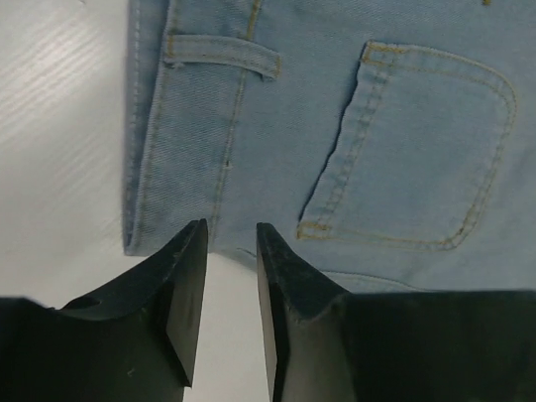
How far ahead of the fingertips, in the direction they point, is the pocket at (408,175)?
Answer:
3.0 in.
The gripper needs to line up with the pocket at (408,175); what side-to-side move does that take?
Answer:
4.4 in right.
